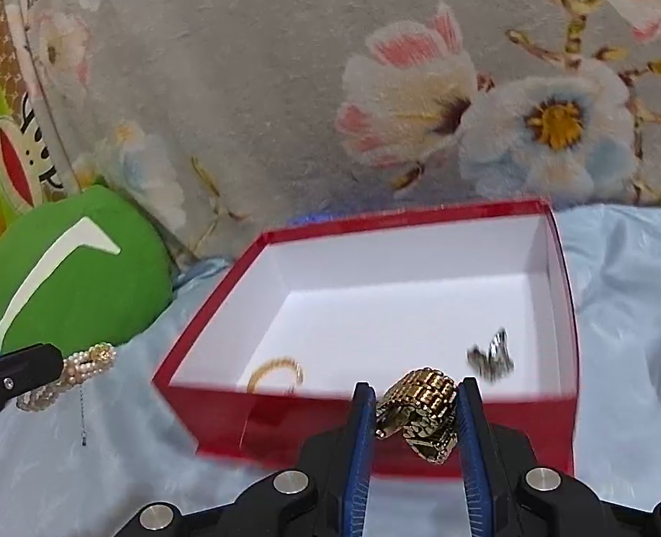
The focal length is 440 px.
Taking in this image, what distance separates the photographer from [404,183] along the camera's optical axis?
1.834 feet

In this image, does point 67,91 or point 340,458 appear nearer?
point 340,458

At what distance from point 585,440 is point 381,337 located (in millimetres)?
224

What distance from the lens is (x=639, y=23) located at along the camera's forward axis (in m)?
0.327

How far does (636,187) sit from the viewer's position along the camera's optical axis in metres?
0.452

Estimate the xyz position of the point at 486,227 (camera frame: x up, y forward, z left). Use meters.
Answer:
(0.043, 0.434, -0.157)

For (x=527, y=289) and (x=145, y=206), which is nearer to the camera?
(x=527, y=289)

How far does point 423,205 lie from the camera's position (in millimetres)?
573

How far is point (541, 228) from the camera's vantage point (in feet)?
1.354

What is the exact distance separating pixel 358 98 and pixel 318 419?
36.7cm

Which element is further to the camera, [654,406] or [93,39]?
[93,39]

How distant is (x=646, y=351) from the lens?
1.053ft

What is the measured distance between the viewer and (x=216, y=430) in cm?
35.0

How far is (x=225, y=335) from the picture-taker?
0.449 m

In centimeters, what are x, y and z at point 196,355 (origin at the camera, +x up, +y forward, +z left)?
(-7.9, 40.5, 12.9)

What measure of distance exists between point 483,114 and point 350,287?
10.08 inches

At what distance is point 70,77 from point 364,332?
60.6cm

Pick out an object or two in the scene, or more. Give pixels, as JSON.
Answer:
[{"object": "open red box", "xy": [518, 429]}, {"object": "gold link bracelet", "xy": [423, 409]}, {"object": "pearl bracelet", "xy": [73, 376]}, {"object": "gold ring", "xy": [276, 373]}]
